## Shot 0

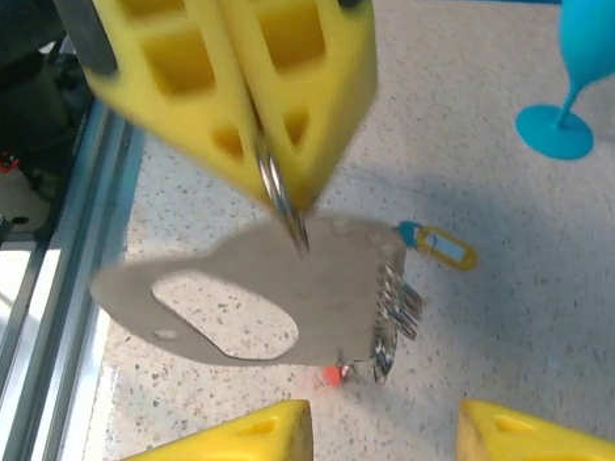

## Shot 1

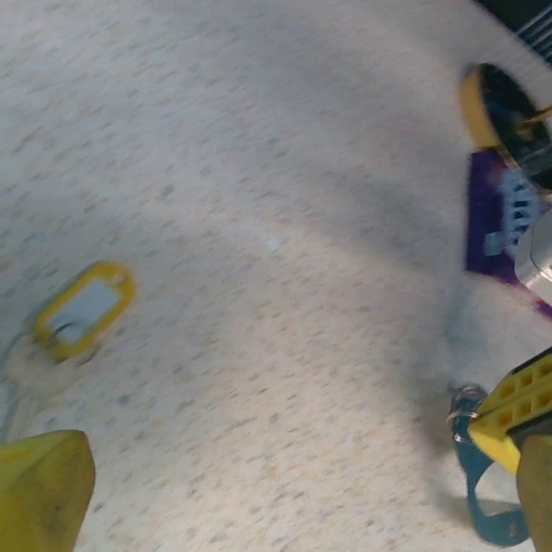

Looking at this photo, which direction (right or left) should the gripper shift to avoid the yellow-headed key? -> Right
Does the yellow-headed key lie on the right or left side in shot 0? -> Right
